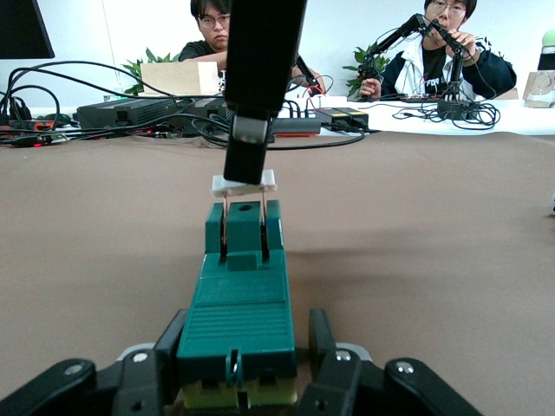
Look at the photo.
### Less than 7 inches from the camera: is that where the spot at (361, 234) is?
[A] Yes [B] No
B

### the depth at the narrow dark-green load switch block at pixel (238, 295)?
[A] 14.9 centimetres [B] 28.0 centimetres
A

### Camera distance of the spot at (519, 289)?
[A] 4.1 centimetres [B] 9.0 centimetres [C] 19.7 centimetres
C

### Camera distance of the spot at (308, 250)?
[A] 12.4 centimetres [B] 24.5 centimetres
B

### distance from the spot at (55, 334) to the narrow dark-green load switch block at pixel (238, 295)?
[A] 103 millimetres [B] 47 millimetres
A

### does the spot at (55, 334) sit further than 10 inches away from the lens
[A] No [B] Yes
A

